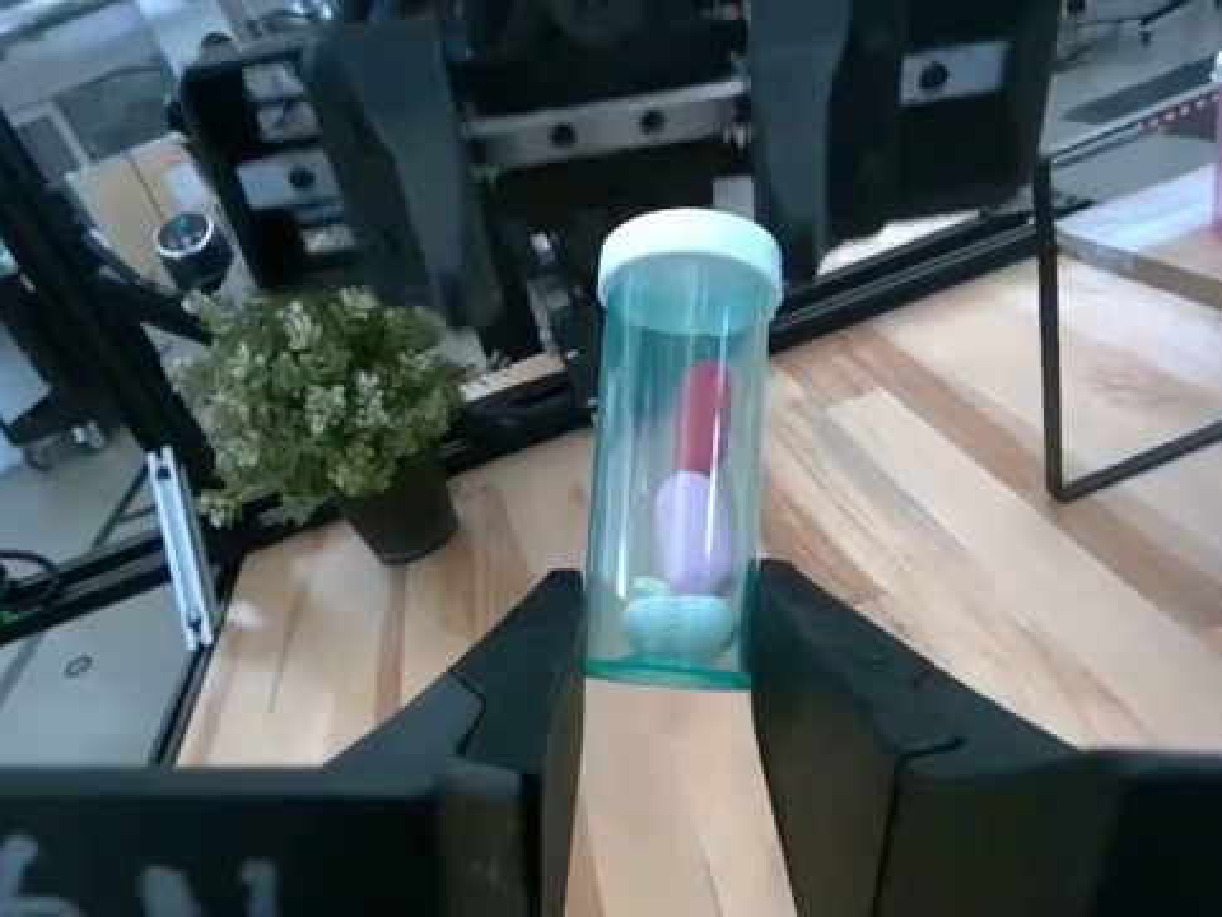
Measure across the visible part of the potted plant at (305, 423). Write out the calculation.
True span ≈ 15.6 cm
Edge pixels: (199, 418), (446, 430)
Span in pixels = √((446 − 199)² + (430 − 418)²) = 247 px
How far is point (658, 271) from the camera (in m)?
0.120
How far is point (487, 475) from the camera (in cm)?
65.7
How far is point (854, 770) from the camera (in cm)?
7.1
